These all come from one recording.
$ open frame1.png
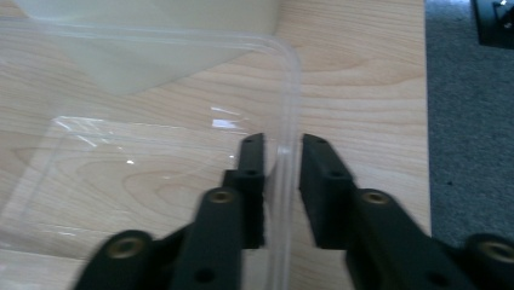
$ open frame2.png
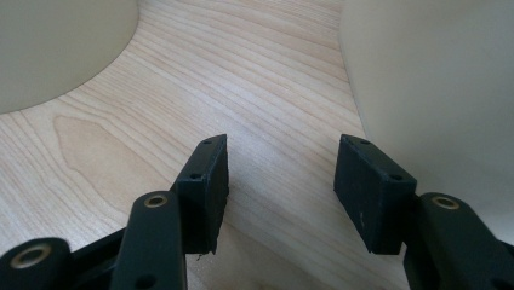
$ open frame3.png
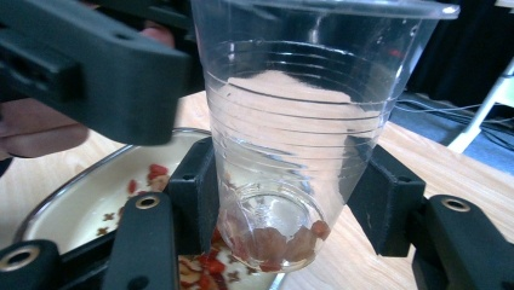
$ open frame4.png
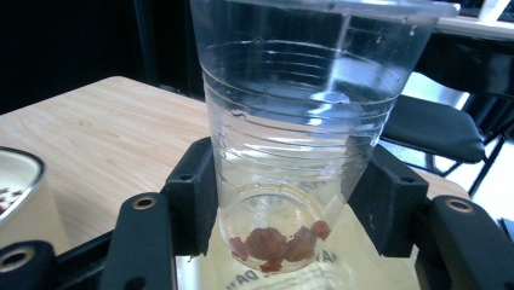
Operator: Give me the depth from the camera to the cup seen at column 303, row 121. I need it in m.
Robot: Approximately 0.066 m.
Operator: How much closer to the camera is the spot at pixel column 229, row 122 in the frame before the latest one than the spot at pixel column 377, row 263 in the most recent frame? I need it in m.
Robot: 0.226 m.
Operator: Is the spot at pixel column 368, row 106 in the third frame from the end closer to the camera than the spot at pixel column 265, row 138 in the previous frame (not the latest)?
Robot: No.
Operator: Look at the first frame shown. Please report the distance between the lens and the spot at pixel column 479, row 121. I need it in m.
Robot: Approximately 0.845 m.
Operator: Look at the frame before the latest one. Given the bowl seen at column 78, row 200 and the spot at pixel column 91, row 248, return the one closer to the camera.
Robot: The spot at pixel column 91, row 248.
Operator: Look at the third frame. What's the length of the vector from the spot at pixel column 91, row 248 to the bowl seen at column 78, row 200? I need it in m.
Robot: Approximately 0.128 m.
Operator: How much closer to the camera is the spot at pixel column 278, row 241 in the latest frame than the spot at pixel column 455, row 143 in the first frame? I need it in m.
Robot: 0.727 m.
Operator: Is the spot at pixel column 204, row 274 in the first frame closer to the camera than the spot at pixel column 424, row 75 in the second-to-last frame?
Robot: Yes.
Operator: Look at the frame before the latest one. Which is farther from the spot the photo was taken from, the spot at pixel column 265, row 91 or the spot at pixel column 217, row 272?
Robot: The spot at pixel column 217, row 272.
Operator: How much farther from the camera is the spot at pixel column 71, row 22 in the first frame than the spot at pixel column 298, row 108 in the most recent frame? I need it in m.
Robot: 0.080 m.
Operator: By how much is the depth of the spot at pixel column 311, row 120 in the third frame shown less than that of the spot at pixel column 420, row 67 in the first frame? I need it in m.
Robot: 0.125 m.
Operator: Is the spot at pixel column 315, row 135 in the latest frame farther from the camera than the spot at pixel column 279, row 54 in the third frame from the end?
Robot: No.
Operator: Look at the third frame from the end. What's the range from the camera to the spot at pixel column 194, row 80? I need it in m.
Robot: Approximately 0.144 m.
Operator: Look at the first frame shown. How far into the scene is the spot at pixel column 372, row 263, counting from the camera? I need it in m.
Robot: Approximately 0.061 m.
